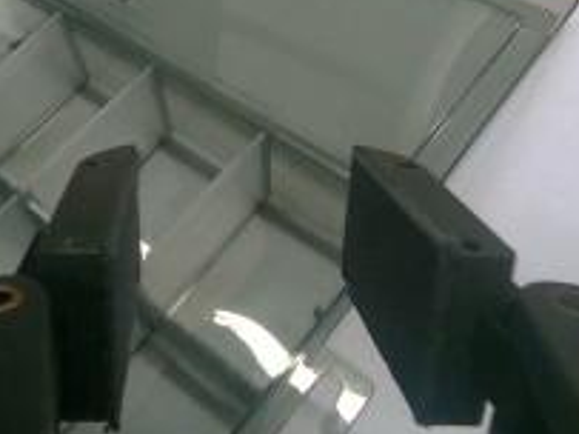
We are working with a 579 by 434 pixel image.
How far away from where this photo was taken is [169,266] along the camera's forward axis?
18.9 centimetres

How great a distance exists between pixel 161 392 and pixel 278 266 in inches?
2.25

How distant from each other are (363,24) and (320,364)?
0.523ft

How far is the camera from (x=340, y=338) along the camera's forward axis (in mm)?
209

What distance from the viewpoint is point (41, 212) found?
0.191 m

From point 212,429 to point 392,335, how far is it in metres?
0.119

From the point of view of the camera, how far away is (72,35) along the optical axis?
23.1 cm

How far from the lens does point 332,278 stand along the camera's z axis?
21.7cm

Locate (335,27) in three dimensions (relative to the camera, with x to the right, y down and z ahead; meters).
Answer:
(0.019, -0.082, 0.269)

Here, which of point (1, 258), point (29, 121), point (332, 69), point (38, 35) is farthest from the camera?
point (332, 69)

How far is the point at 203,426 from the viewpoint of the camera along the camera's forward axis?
0.640ft

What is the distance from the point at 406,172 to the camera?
0.320 ft

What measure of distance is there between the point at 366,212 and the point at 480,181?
0.489 feet

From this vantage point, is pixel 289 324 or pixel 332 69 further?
pixel 332 69

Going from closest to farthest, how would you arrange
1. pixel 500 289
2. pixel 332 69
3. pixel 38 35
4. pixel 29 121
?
pixel 500 289, pixel 38 35, pixel 29 121, pixel 332 69

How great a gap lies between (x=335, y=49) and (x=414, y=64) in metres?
0.033

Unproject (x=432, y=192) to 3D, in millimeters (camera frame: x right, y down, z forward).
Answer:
(20, -4, 92)

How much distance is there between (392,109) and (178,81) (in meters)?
0.088

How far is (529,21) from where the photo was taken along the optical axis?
0.880 feet

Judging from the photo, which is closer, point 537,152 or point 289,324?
point 289,324

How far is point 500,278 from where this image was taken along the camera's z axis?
7.9 centimetres

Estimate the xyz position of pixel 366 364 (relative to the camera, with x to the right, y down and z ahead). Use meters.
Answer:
(0.023, 0.046, 0.206)

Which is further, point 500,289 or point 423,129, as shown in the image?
point 423,129
